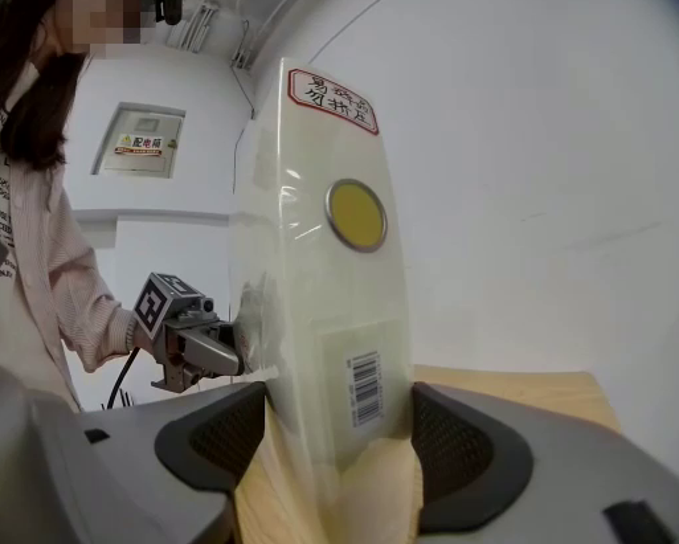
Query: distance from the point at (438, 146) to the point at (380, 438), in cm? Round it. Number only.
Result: 52
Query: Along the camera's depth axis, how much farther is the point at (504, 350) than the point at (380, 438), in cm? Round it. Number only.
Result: 22
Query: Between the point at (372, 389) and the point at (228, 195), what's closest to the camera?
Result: point at (372, 389)
